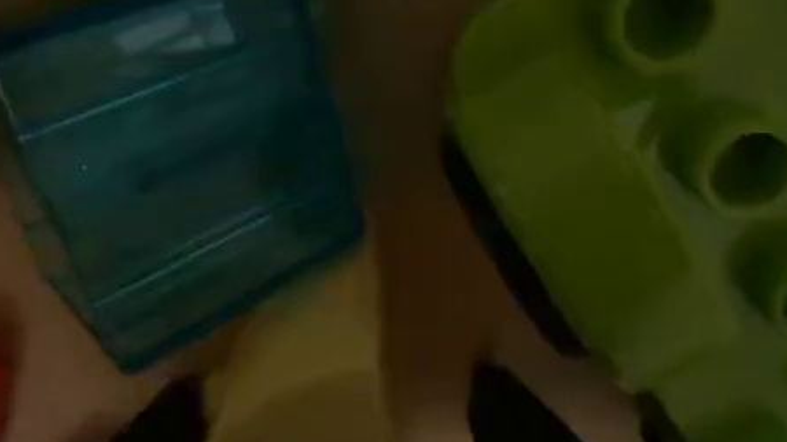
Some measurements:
- the green block at (668, 100) distance (gripper tips): 0.060 m
